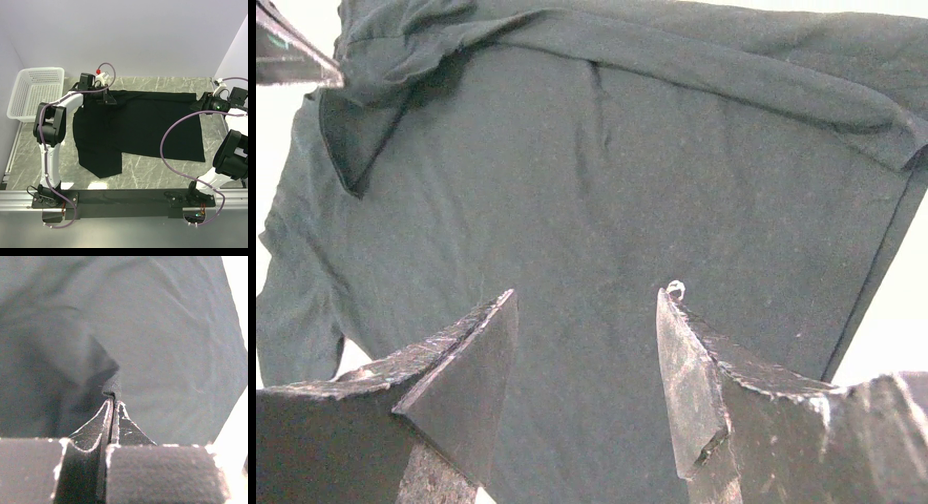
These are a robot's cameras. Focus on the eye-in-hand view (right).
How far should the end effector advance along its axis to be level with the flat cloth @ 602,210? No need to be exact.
15 centimetres

